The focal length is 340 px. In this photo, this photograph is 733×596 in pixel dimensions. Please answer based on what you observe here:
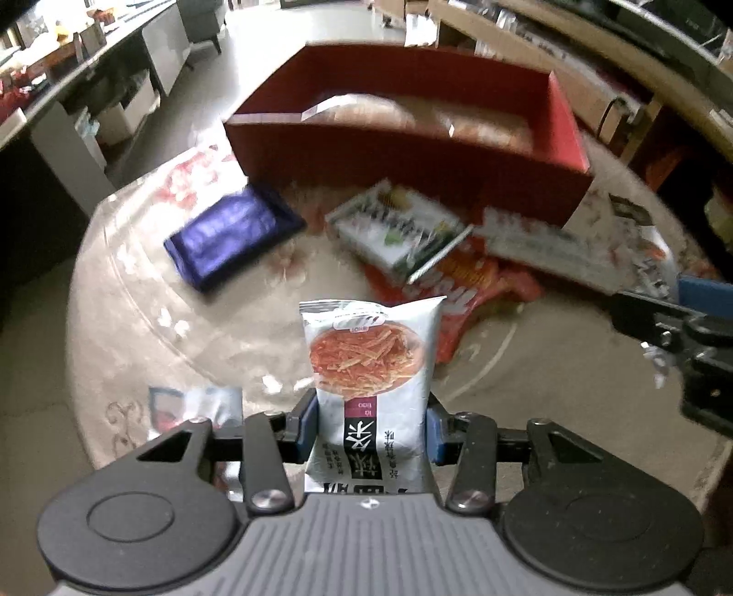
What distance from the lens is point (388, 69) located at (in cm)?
30.1

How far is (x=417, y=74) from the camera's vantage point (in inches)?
11.77

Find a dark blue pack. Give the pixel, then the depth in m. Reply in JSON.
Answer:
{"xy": [229, 238], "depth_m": 0.232}

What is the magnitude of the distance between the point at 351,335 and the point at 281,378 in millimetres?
83

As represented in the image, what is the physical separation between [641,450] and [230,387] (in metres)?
0.283

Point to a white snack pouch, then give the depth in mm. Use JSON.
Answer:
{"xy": [371, 357], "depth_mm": 134}

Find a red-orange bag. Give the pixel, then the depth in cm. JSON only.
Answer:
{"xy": [458, 293], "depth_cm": 20.4}

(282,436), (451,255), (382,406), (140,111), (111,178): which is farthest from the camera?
(140,111)

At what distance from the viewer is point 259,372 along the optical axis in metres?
0.202

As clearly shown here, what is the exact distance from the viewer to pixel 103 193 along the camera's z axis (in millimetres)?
448

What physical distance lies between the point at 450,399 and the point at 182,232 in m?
0.232

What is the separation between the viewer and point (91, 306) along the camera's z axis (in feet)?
0.745

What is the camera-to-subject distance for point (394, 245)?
19.8 cm

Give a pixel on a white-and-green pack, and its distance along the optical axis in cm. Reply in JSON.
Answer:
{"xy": [394, 234], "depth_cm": 20.3}

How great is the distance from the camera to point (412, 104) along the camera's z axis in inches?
12.53

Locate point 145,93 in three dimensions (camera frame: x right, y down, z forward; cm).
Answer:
(-61.8, -62.2, 63.9)

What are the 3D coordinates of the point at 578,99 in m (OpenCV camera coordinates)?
(0.304, -0.316, 0.349)

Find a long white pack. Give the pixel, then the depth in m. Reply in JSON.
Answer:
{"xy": [558, 252], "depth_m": 0.214}

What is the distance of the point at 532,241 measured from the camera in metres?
0.216

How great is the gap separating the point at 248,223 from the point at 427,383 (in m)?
0.185

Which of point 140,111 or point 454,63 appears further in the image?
point 140,111

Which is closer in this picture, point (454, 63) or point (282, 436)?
point (282, 436)
